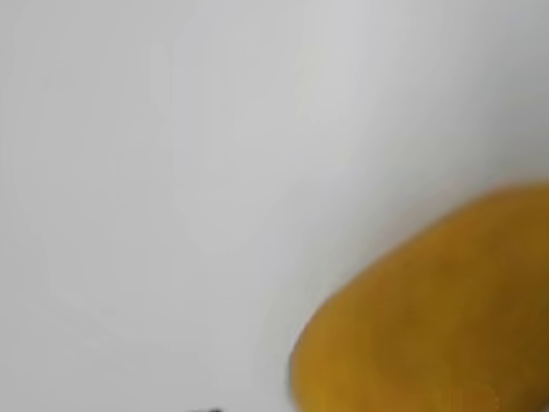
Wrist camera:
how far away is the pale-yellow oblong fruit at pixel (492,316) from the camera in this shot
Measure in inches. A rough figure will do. The camera is 10in from the pale-yellow oblong fruit at pixel (492,316).
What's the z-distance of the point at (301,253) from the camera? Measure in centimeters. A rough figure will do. 33cm or so.
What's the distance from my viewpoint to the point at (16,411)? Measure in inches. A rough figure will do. The depth is 14in.
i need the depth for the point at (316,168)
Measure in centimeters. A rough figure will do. The camera is 32cm from the point at (316,168).
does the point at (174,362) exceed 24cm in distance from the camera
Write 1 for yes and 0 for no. 1
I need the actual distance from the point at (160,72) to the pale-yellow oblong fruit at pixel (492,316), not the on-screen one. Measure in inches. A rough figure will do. I get 6in.
